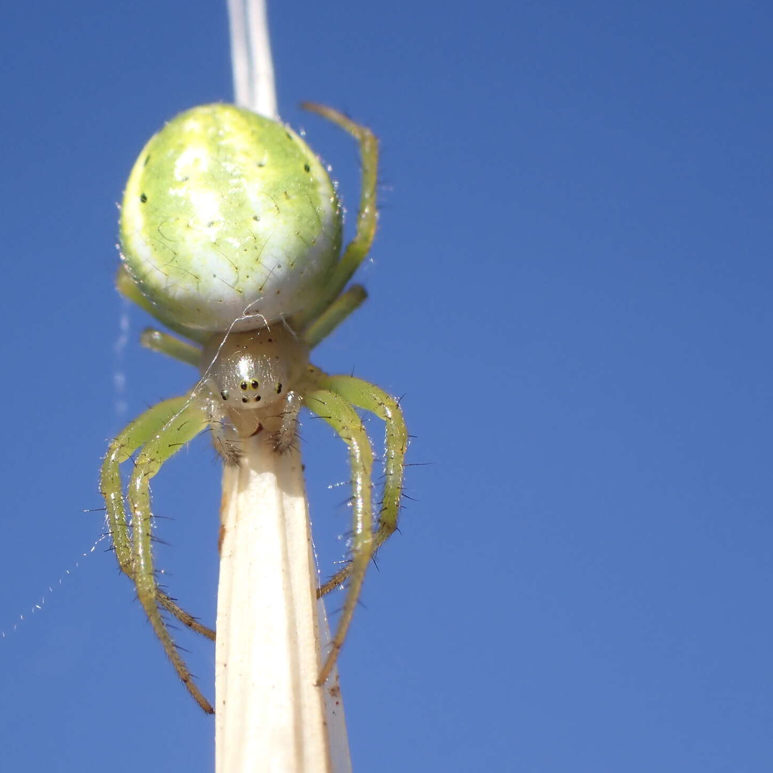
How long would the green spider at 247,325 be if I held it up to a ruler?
1.2 cm
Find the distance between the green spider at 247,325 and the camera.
4.0 cm
